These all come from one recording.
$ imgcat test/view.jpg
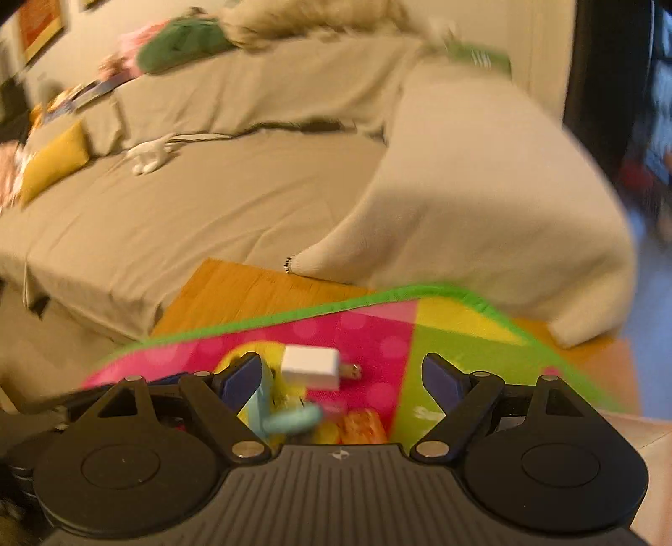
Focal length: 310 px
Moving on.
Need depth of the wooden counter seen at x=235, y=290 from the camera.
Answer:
0.320 m
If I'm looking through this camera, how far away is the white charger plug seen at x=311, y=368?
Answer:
0.213 m
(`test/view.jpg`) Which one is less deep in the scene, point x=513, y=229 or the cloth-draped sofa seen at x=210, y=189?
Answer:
Point x=513, y=229
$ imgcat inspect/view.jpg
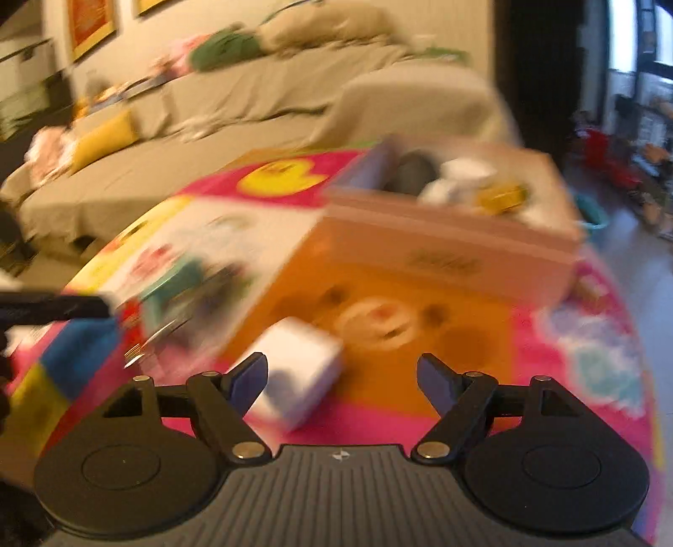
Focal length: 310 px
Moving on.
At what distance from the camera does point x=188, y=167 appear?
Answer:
0.759 m
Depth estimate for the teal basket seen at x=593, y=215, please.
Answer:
1.060 m
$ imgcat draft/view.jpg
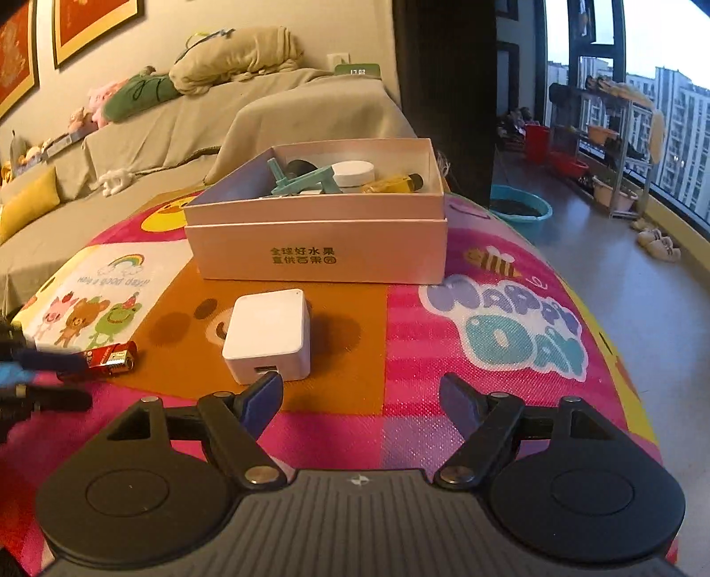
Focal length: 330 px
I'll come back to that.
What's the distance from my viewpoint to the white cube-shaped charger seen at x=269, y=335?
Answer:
0.171 m
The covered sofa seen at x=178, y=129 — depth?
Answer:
0.972 m
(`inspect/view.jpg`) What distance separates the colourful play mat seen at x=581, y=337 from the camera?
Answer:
0.182 m
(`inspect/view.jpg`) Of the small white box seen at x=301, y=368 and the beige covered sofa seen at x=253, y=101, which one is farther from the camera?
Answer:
The beige covered sofa
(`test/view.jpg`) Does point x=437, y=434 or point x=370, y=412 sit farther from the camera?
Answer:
Point x=370, y=412
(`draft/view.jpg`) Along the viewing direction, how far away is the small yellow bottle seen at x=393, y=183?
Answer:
0.338 m
